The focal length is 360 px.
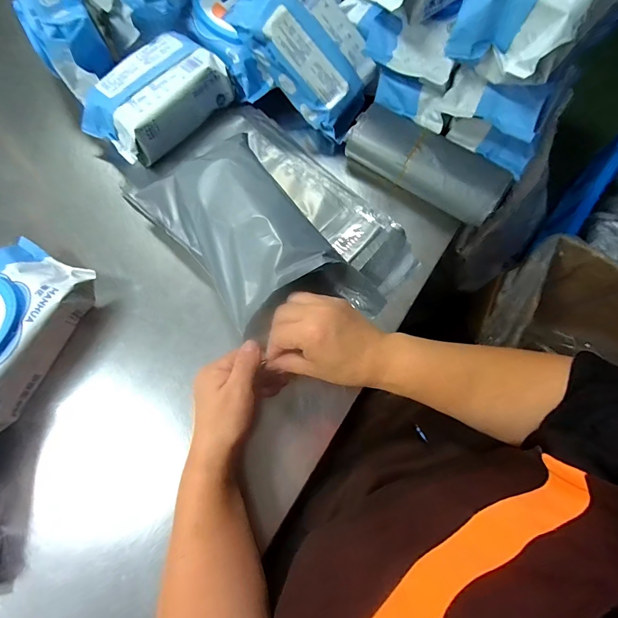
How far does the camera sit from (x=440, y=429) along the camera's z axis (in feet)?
1.252

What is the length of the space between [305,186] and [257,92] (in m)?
0.149

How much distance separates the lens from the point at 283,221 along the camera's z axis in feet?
1.252

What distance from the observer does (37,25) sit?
435mm

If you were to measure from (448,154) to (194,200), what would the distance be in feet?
1.022

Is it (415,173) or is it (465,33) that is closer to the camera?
(465,33)

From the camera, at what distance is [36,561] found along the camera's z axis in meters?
0.367

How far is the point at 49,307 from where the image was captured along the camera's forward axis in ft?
1.238

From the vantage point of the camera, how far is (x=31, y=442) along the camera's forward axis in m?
0.413

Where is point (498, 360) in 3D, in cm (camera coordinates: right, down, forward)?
(17.9, 4.9, 34.5)

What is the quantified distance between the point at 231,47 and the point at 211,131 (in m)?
0.105

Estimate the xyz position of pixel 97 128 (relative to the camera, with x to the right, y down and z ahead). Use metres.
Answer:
(-0.275, -0.235, 0.471)

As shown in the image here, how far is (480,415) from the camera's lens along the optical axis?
1.113 feet

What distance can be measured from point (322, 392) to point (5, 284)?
0.350 m

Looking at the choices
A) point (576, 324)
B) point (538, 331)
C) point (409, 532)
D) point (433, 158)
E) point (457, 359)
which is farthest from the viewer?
point (538, 331)

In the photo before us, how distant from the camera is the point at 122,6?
1.538ft

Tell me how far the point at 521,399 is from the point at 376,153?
32.7 cm

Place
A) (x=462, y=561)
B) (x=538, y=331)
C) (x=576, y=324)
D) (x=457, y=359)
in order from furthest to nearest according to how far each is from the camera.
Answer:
(x=538, y=331)
(x=576, y=324)
(x=457, y=359)
(x=462, y=561)

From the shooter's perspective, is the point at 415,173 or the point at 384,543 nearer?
the point at 384,543

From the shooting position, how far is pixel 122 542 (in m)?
0.378

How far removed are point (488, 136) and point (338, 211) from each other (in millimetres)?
210

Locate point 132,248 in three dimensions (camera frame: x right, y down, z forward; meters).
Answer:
(-0.228, -0.079, 0.469)

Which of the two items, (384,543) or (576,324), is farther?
(576,324)
